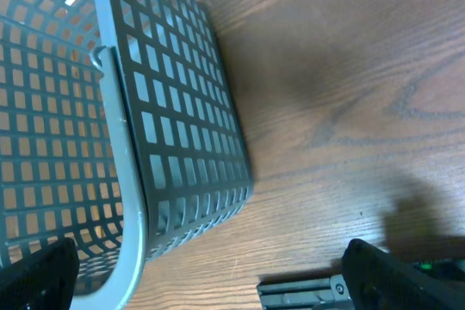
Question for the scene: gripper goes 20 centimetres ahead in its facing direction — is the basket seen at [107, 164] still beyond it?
Yes.
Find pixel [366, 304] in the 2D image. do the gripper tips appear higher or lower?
Higher.
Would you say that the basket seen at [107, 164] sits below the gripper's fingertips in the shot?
No.
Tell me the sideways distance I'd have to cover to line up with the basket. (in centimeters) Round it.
15 centimetres left.
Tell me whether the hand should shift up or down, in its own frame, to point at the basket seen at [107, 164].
Down.
